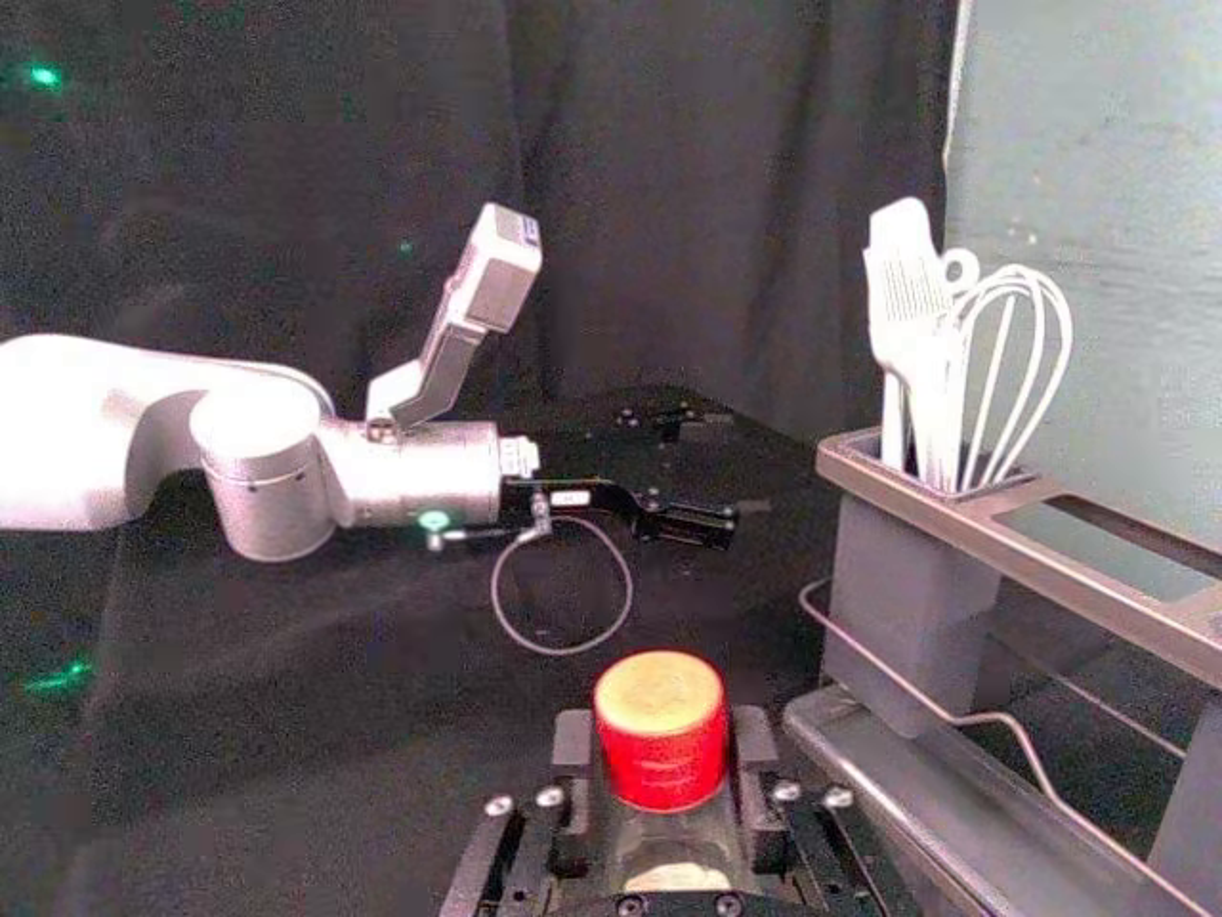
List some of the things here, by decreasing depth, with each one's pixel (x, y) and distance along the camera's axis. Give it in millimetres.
- gray utensil holder rack: [919, 572], 303 mm
- white spatula: [909, 298], 296 mm

